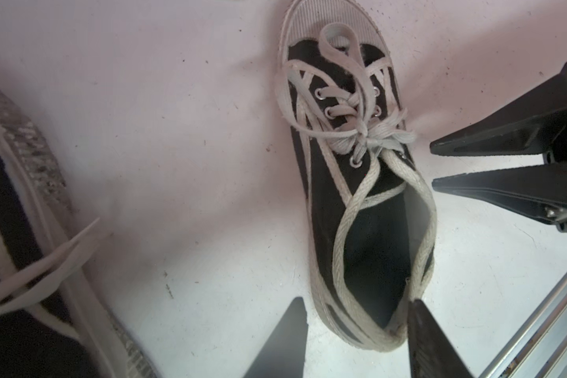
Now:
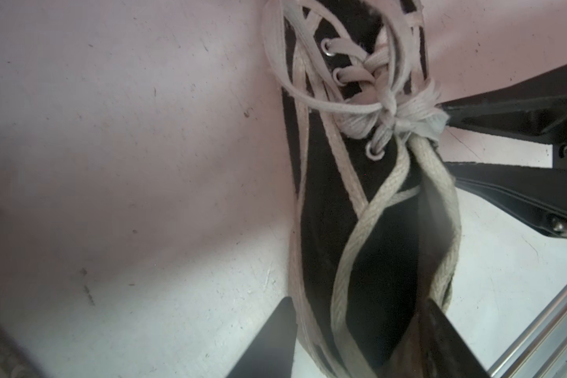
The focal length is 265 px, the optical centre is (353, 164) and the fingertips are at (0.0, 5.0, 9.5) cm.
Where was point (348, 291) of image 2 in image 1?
[344, 258]
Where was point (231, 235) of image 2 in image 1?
[264, 241]
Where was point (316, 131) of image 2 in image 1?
[315, 152]
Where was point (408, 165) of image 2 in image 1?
[378, 169]
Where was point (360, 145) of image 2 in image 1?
[346, 158]
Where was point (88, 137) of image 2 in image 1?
[163, 179]
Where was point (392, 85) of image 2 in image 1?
[363, 117]
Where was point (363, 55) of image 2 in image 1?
[346, 95]
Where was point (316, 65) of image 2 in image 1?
[312, 108]
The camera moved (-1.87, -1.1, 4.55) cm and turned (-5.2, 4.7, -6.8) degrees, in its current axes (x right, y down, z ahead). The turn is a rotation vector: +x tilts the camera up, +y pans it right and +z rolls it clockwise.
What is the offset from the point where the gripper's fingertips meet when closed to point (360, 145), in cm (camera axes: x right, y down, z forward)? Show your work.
Match in image 1: (346, 158)
Lens distortion: small
With the camera's turn undone = (346, 158) rotated by (5.2, -4.7, 6.8) degrees = (326, 132)
Shift in x = 326 - 360 = -34 px
Pixels from centre = 326 - 353 = -27 px
Depth = (focal length * move right - pixels from centre * move ahead) / shift = (265 * (-1.87) - (-27) * 4.55) / (-34) = (-495.55 - (-122.85)) / (-34) = -372.7 / (-34) = 11.0 cm
Right of the camera = (x - centre x) * depth / focal length = (360 - 353) * 11.0 / 265 = 0.3 cm
Down from the camera = (y - centre y) * depth / focal length = (145 - 164) * 11.0 / 265 = -0.8 cm
From the fingertips = (right, down, depth) - fingertips = (0.3, -0.8, 11.0) - (0.0, 5.0, 9.5) = (0.3, -5.8, 1.5) cm
Would closing now pinch that exact spot? no
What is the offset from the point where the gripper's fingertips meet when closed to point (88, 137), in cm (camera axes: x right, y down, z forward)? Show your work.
Match in image 1: (163, 179)
Lens distortion: small
With the camera's turn undone = (163, 179) rotated by (5.2, -4.7, 6.8) degrees = (128, 130)
Shift in x = 128 - 88 = 40 px
Pixels from centre = 128 - 353 = -225 px
Depth = (focal length * move right - pixels from centre * move ahead) / shift = (265 * (-1.87) - (-225) * 4.55) / 40 = (-495.55 - (-1023.75)) / 40 = 528.2 / 40 = 13.2 cm
Right of the camera = (x - centre x) * depth / focal length = (88 - 353) * 13.2 / 265 = -13.2 cm
Down from the camera = (y - centre y) * depth / focal length = (137 - 164) * 13.2 / 265 = -1.3 cm
From the fingertips = (right, down, depth) - fingertips = (-13.2, -1.3, 13.2) - (0.0, 5.0, 9.5) = (-13.2, -6.3, 3.7) cm
Would closing now pinch that exact spot? no
